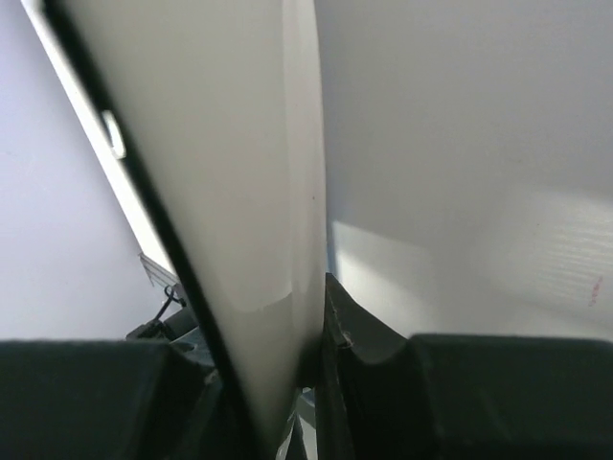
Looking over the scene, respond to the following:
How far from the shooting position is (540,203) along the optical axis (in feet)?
0.523

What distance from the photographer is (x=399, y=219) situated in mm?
224

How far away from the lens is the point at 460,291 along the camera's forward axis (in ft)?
0.707

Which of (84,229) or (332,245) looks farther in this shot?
(84,229)

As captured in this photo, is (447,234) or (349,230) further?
(349,230)

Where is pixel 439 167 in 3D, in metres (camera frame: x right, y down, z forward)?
(0.068, -0.030, 0.188)

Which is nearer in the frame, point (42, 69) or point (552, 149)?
point (552, 149)

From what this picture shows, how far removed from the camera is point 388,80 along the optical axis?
18.6 centimetres

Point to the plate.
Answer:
(221, 172)

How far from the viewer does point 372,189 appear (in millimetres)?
229

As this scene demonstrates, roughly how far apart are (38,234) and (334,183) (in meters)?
0.715

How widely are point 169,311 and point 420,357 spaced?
741mm

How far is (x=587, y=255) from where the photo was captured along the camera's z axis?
0.507 ft

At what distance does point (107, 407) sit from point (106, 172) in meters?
0.841

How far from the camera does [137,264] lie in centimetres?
86.4

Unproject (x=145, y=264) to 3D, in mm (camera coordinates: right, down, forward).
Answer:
(-366, 87, 862)

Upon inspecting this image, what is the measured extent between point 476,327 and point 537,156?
0.110m

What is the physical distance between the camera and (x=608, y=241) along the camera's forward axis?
0.481 ft
